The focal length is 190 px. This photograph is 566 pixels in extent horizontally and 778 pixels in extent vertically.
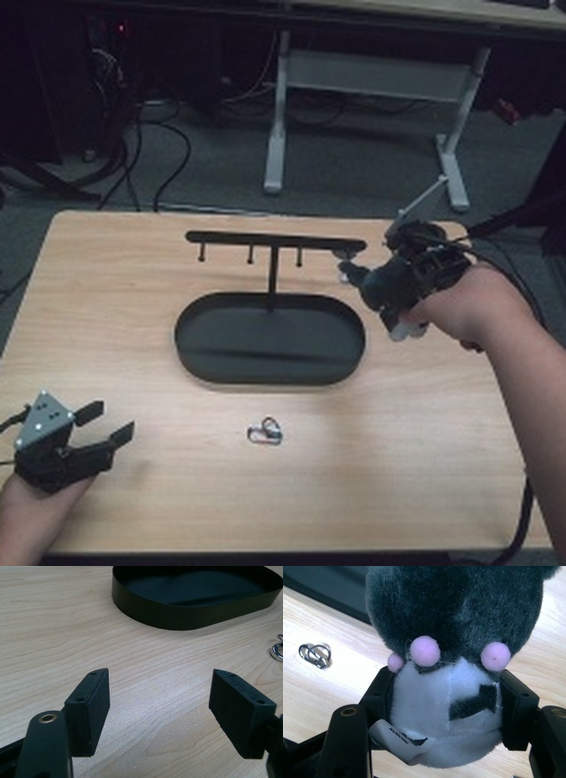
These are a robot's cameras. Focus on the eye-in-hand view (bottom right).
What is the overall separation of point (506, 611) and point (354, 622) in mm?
256

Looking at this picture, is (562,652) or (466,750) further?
(562,652)

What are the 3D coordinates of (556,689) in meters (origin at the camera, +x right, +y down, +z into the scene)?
(0.197, 0.026, 0.284)

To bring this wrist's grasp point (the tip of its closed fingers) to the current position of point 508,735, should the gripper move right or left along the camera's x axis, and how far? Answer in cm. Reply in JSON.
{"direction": "right", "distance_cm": 2.5}

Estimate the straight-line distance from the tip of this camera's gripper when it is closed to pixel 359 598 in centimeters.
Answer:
21.9

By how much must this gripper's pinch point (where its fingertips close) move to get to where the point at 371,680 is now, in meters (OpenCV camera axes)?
(-0.090, 0.006, 0.181)

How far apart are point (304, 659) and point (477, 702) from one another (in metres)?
0.29

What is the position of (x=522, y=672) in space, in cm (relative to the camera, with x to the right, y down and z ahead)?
(14.4, 0.1, 28.1)

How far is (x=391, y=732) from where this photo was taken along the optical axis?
0.227 ft

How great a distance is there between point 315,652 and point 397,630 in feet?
0.84

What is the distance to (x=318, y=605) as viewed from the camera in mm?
276

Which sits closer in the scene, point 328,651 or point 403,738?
point 403,738

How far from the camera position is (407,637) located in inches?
2.88

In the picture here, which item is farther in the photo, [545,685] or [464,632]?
[545,685]

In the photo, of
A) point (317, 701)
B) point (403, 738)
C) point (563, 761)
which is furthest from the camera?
point (317, 701)

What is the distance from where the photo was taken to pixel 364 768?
0.148ft

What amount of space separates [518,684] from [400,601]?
60mm

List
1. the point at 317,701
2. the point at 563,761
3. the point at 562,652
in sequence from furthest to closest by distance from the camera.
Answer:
1. the point at 317,701
2. the point at 562,652
3. the point at 563,761

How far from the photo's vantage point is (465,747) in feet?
0.25

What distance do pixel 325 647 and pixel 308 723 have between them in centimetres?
13.0

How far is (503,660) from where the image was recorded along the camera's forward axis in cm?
6.6

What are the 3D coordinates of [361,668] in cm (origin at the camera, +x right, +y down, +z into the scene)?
(-9.5, -0.6, 29.0)

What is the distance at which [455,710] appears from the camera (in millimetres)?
70

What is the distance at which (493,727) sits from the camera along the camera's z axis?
7.9 centimetres

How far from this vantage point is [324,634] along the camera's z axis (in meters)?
0.28

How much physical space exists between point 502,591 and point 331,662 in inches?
11.18

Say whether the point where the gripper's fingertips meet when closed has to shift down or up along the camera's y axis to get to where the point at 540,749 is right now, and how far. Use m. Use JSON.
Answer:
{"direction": "down", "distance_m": 0.020}
